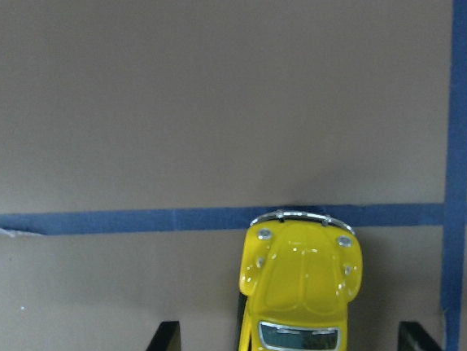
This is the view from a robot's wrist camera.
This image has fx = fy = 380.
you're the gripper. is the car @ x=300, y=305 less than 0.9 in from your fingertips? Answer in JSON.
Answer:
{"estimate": false}
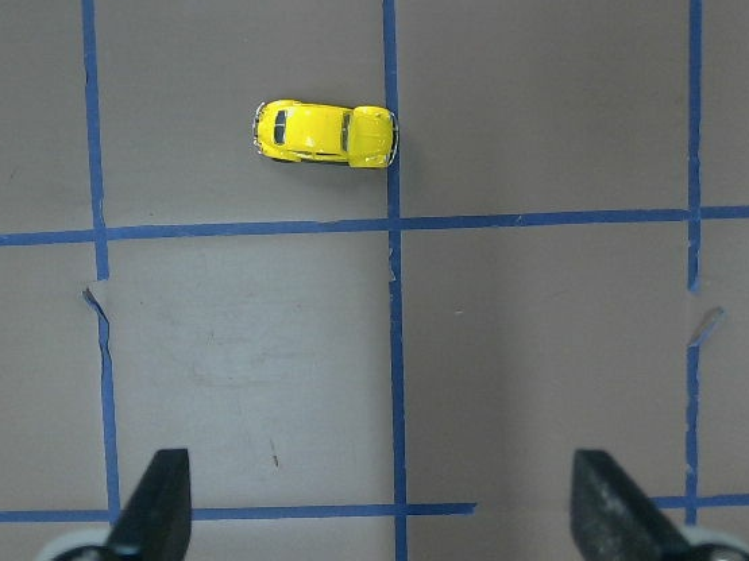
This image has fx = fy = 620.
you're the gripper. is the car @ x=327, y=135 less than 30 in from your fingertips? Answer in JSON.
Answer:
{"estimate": true}
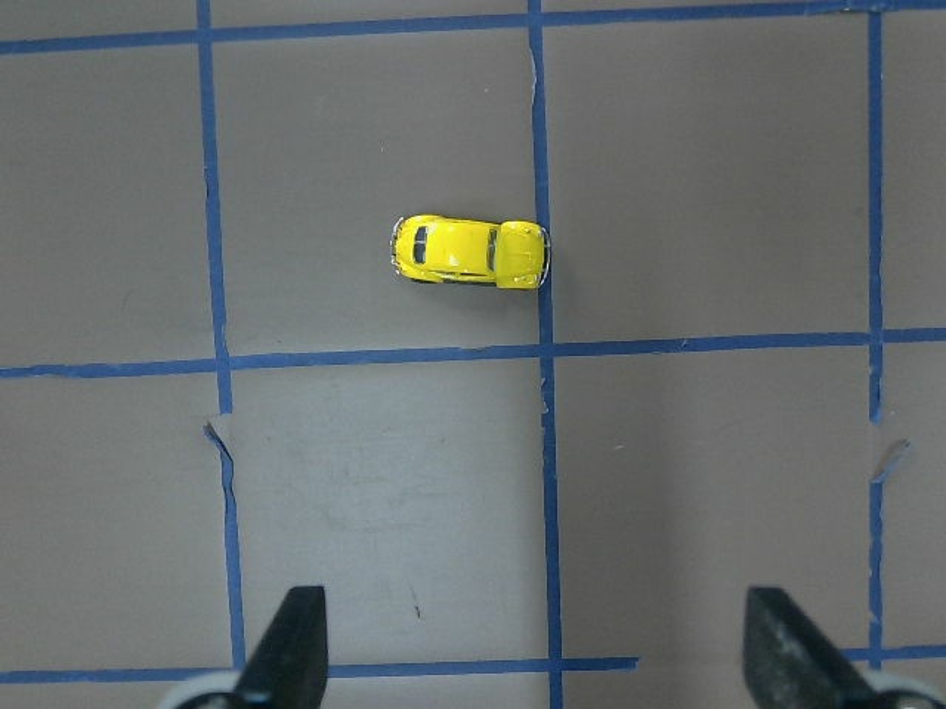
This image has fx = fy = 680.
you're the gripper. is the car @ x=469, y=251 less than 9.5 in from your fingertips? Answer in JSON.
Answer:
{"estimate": false}
